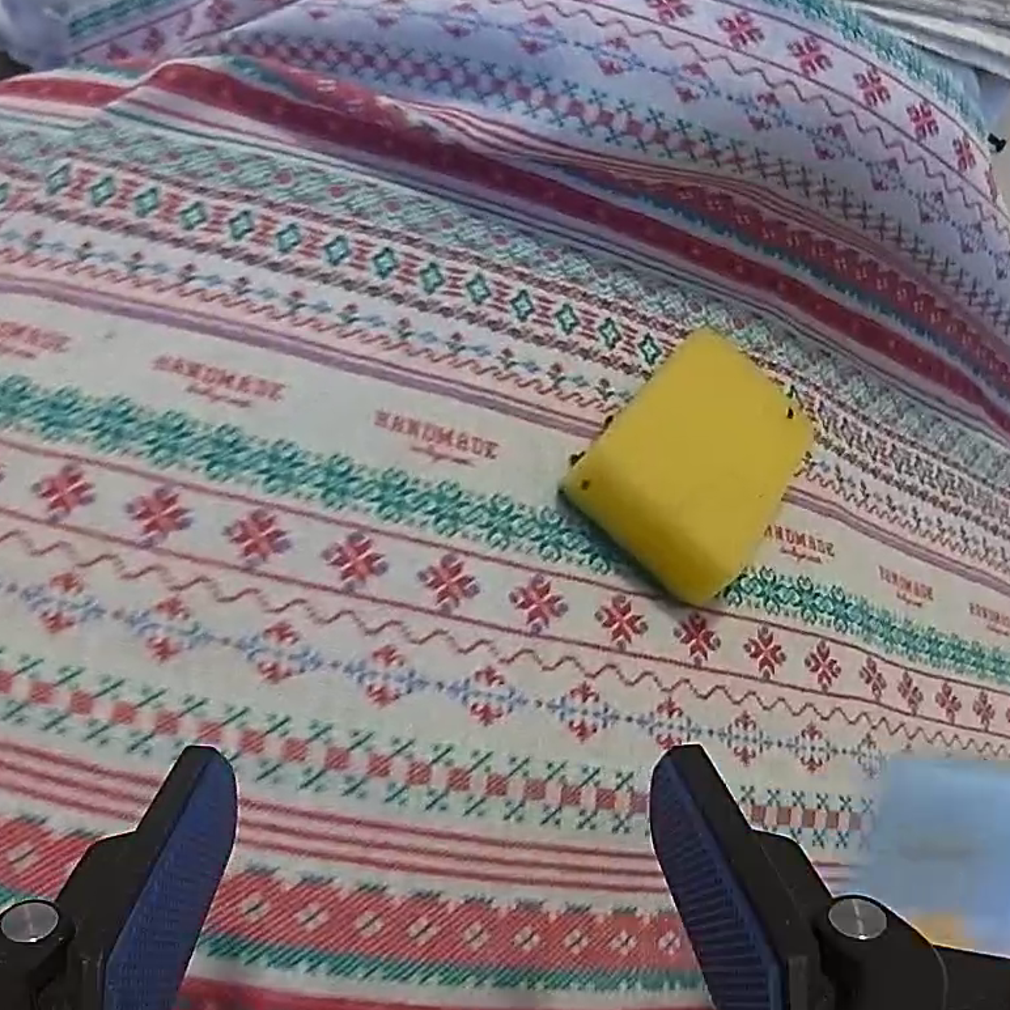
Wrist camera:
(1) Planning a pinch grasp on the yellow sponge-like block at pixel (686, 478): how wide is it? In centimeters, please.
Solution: 6.0 centimeters
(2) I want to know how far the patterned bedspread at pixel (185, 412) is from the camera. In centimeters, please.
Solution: 22.8 centimeters
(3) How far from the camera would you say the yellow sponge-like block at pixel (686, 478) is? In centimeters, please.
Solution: 24.3 centimeters
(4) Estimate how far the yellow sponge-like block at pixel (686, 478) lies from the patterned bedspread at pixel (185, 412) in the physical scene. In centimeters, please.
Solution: 15.4 centimeters
